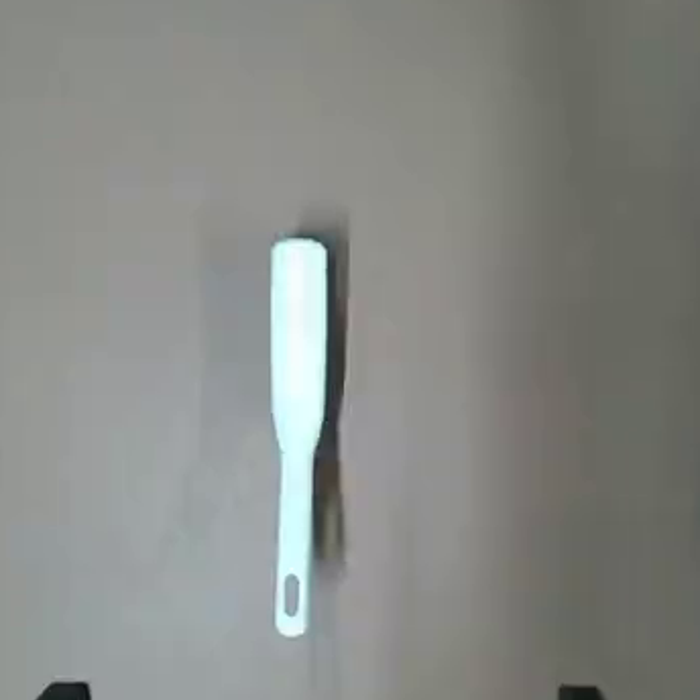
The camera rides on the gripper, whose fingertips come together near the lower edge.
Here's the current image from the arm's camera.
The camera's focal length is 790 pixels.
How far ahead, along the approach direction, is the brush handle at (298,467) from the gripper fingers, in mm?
411
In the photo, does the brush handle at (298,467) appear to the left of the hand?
Yes.
